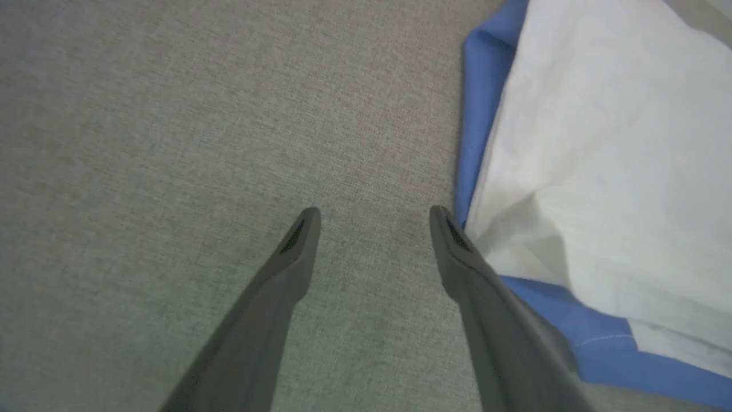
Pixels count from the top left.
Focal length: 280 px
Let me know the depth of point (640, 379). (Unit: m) 0.141 metres.
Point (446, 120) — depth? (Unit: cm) 14.8 centimetres.
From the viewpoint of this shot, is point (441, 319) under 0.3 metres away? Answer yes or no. Yes.
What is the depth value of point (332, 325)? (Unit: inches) 4.9 inches.
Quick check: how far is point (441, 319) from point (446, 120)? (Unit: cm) 10.2 centimetres.
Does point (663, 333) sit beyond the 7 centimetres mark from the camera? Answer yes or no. Yes.
